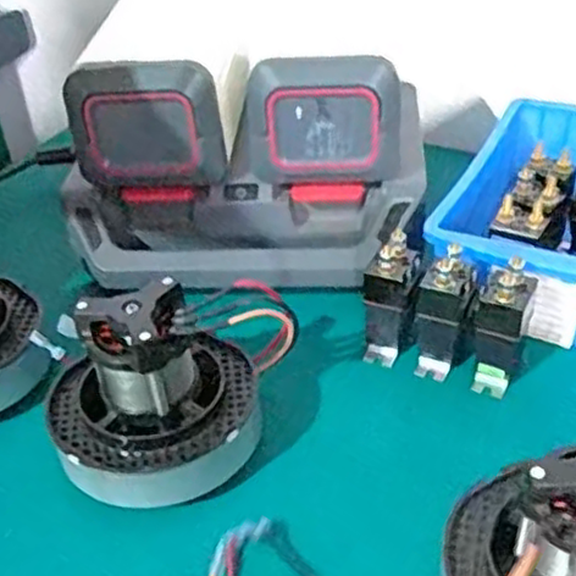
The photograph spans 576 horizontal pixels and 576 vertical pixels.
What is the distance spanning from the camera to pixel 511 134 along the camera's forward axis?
0.724m

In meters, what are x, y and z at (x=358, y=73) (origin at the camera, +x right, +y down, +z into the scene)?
(0.050, -0.150, 0.576)

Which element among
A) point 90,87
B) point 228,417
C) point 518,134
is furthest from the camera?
point 518,134

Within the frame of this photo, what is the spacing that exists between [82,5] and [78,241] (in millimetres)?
495

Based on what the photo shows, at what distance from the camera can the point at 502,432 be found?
501 mm

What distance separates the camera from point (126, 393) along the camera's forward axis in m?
0.470

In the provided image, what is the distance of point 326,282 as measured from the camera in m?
0.601

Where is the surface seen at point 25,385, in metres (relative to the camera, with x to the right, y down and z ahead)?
(-0.176, 0.066, 0.532)

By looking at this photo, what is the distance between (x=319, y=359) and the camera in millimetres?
562

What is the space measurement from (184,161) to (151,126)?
3.6 centimetres

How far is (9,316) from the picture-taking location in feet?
1.821

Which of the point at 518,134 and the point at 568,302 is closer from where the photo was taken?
the point at 568,302

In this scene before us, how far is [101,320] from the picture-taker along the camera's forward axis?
45.0 centimetres

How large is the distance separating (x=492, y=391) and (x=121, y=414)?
9.65 inches

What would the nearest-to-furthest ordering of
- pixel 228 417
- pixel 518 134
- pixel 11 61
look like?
pixel 228 417, pixel 518 134, pixel 11 61

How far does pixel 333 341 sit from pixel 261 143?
15.9cm

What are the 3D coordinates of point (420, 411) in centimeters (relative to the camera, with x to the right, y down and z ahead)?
(8.9, 8.3, 52.4)

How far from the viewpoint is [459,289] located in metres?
0.510

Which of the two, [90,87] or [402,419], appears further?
[90,87]

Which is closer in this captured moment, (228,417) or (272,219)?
(228,417)

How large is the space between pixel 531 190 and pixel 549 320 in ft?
0.316

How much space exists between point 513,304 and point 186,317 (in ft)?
0.669

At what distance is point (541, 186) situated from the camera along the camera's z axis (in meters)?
0.586
